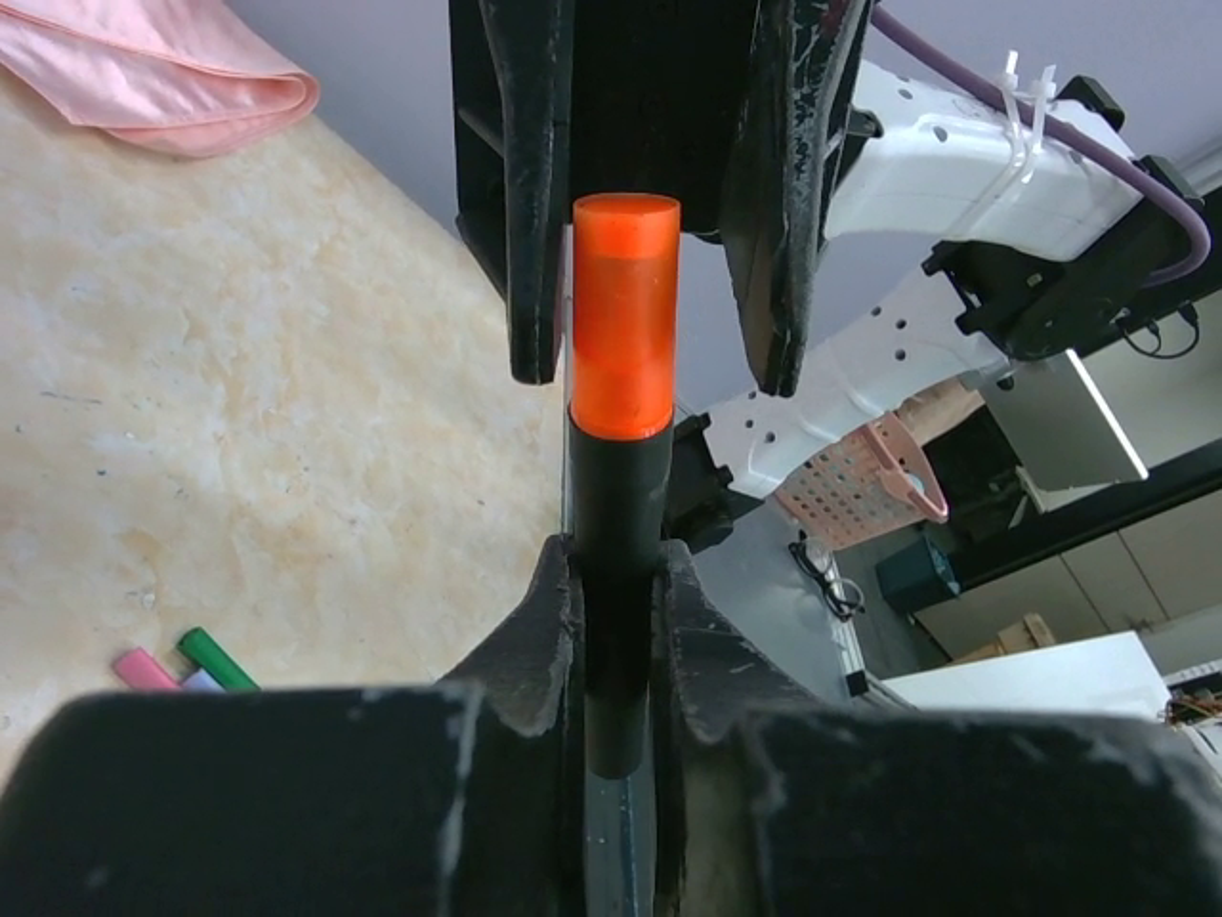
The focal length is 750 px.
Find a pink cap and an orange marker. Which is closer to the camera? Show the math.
Pink cap: at (134, 667), depth: about 30.4 cm
Orange marker: at (625, 234), depth: about 9.7 cm
Compare the depths: 9.7 < 30.4
Answer: orange marker
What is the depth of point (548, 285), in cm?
10.0
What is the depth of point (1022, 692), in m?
2.845
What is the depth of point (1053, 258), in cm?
38.3
